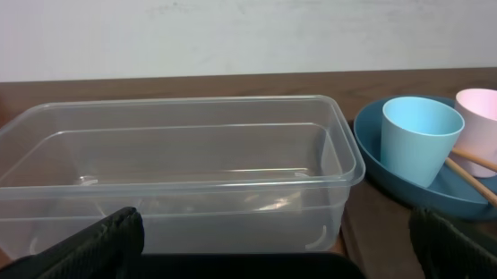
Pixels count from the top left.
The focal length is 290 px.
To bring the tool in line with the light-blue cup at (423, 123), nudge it right.
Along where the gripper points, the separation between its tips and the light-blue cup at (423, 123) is 21.8 centimeters.
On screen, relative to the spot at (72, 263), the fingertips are higher.
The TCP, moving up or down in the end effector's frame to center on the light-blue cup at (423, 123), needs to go 7.5 centimeters down.
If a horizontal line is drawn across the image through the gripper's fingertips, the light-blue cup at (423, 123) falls above it.
